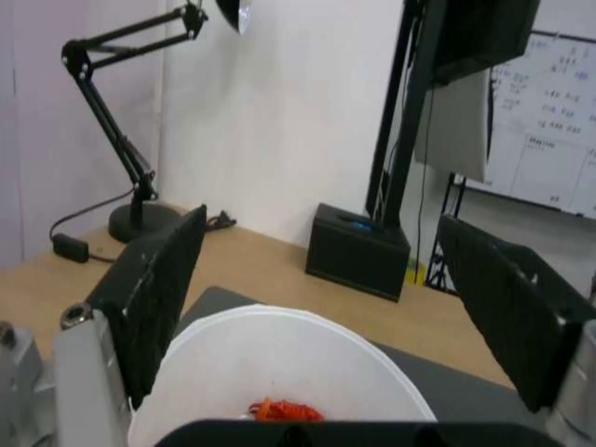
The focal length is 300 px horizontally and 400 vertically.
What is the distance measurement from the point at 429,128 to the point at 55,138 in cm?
176.1

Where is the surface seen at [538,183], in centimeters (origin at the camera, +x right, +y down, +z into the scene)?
(194.2, -25.6, 239.5)

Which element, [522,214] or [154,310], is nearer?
[154,310]

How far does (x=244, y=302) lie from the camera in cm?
50.2

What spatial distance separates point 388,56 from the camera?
67.9 centimetres

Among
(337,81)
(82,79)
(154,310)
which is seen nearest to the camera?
(154,310)

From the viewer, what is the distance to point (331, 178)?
74.6cm

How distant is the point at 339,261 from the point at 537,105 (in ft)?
8.254

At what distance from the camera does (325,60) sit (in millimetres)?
700

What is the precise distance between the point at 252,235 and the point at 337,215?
21.2cm

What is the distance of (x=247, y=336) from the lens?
316 mm

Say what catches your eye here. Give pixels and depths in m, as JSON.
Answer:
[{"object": "white bowl", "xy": [273, 367], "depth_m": 0.330}]

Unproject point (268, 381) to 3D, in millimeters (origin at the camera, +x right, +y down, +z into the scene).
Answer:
(-30, 127, 329)

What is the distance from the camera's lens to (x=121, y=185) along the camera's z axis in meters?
0.760

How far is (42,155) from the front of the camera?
79.1 cm

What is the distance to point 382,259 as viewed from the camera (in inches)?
24.51

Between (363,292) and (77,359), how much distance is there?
600 mm

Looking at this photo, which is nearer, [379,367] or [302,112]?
[379,367]
